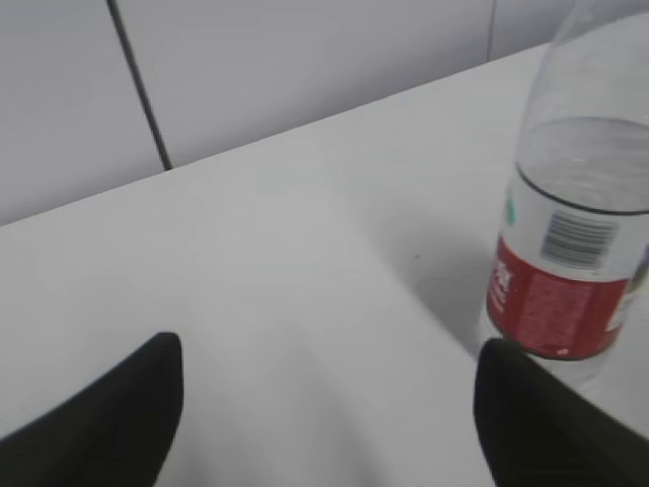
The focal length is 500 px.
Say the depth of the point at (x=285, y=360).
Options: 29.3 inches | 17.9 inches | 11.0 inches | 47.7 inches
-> 11.0 inches
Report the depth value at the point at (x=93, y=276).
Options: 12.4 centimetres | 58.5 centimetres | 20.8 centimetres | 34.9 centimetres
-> 34.9 centimetres
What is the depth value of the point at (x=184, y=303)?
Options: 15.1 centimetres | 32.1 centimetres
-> 32.1 centimetres
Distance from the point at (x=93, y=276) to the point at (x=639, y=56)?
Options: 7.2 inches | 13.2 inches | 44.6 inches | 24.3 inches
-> 13.2 inches
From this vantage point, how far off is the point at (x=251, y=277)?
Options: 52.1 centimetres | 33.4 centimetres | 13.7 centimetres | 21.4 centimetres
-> 33.4 centimetres
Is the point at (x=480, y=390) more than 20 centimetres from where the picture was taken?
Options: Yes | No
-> No
